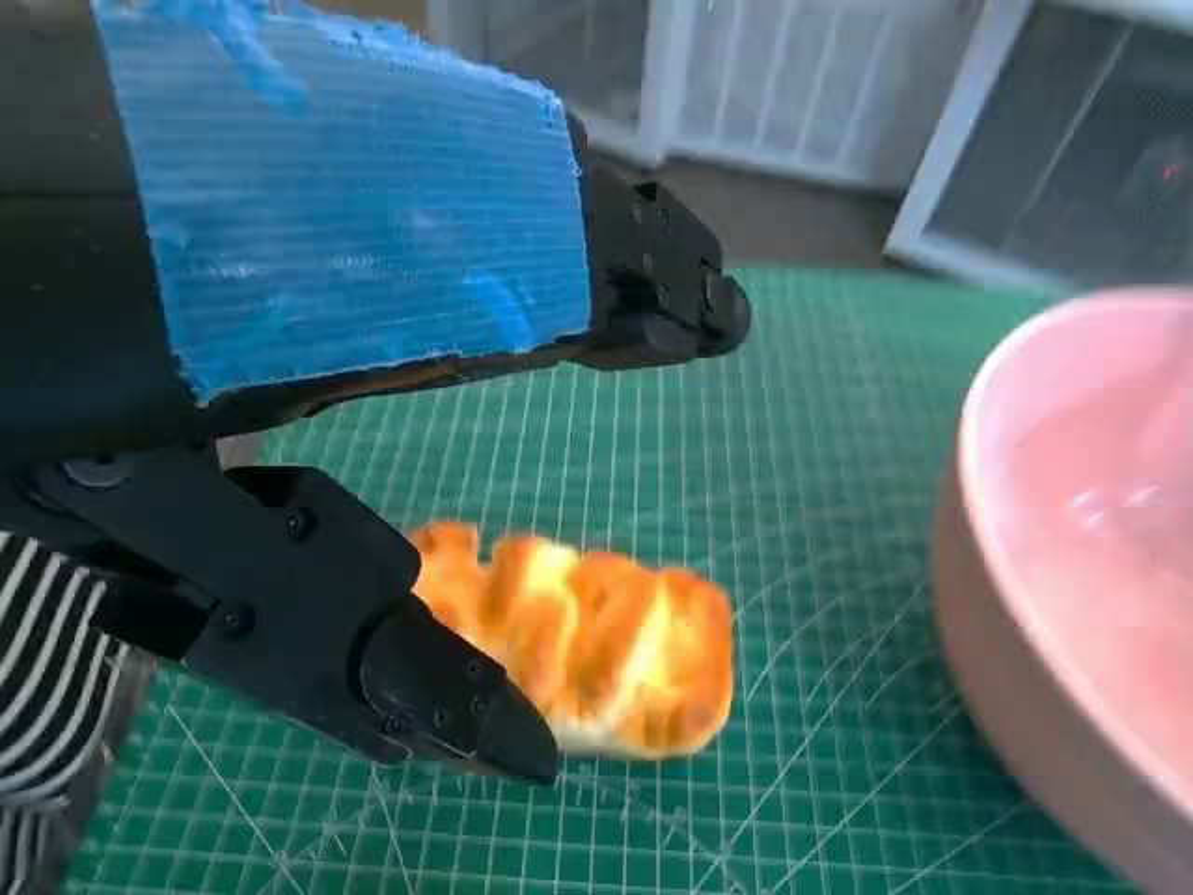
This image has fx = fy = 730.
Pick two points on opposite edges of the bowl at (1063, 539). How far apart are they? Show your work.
Physical size ≈ 14.7 cm
Edge pixels: (1062, 304), (1062, 823)
Apparent size = 823 − 304 = 519 px
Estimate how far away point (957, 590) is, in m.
0.19
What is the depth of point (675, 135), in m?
1.70
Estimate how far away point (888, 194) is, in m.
1.71
